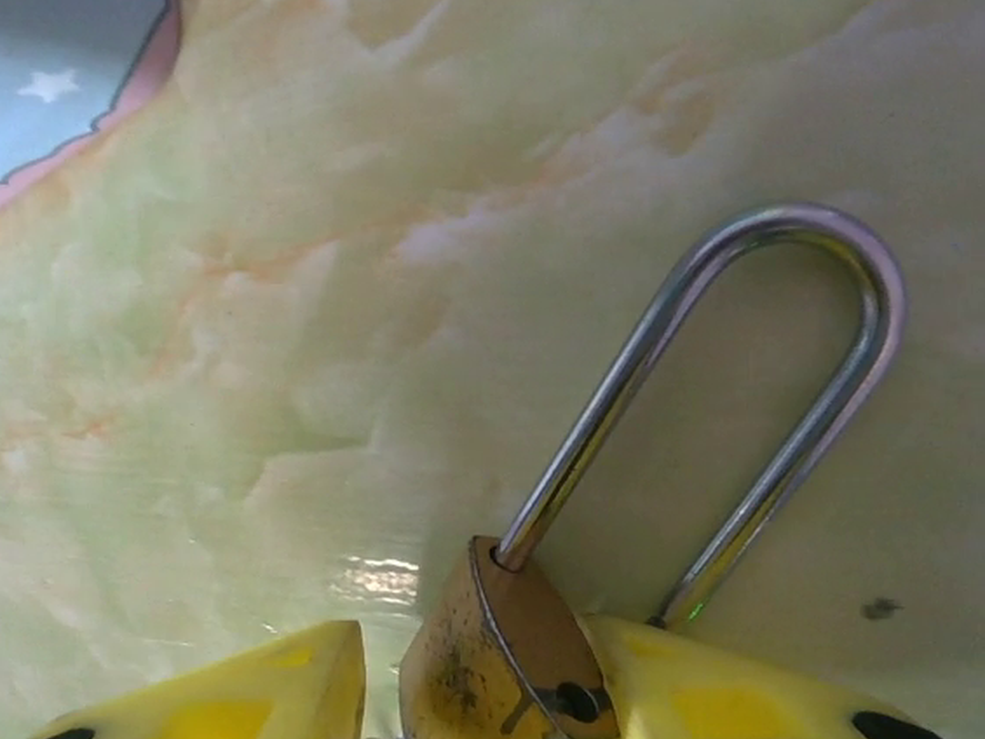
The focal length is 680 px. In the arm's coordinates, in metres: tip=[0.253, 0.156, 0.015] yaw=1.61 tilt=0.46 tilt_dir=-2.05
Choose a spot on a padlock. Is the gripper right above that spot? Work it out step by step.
Padlock: pixel (508, 711)
Where the gripper would land: (472, 648)
Gap right in the picture ≈ 0.010 m
Gap up in the picture ≈ 0.004 m
Picture right, in the arm's axes = (cos(yaw), sin(yaw)) = (cos(1.61), sin(1.61)) = (-0.039, 0.999)
Picture up, in the arm's axes = (-sin(yaw), cos(yaw)) = (-0.999, -0.039)
Move = gap right * picture right + gap up * picture up = 0.010 * (-0.039, 0.999) + 0.004 * (-0.999, -0.039) = (-0.004, 0.010) m
Goal = tip + move = (0.253, 0.156) + (-0.004, 0.010) = (0.249, 0.166) m
Length of the move = sqrt((-0.004)^2 + 0.010^2) = 0.011 m
Lined up (within 0.02 m)? 0.011 < 0.02, so yes
